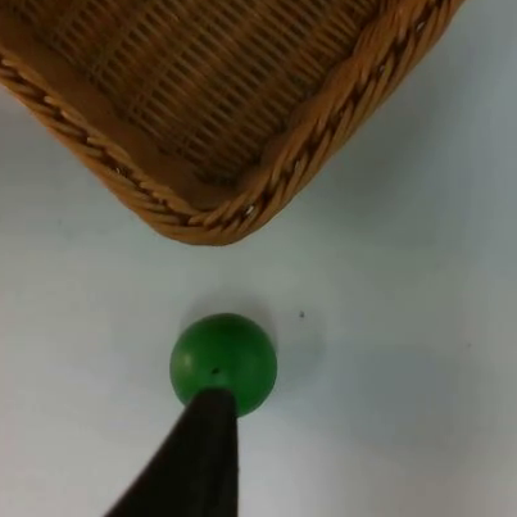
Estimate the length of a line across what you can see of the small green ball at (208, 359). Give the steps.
Physical size ≈ 4.2 cm
Edges: (172, 352), (275, 372)
Apparent size = √((275 − 172)² + (372 − 352)²) = 105 px
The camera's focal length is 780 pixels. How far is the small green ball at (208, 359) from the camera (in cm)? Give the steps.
Depth = focal length × physical size ÷ apparent size = 780 × 4.2 ÷ 105 = 31.2 cm
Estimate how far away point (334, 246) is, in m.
0.347
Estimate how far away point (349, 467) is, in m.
0.333
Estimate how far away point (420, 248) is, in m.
0.345
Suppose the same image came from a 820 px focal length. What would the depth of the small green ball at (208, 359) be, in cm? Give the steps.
Depth = focal length × physical size ÷ apparent size = 820 × 4.2 ÷ 105 = 32.8 cm
